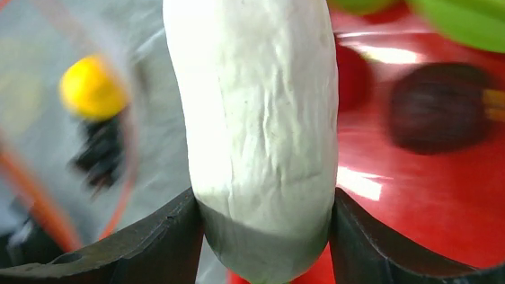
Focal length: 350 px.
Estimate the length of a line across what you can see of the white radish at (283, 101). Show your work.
True size ≈ 4.8 cm
Edges: (185, 118), (337, 92)
Size in pixels = √((337 - 185)² + (118 - 92)²) = 154 px
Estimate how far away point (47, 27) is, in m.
0.528
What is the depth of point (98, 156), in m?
0.445
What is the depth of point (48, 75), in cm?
54.1
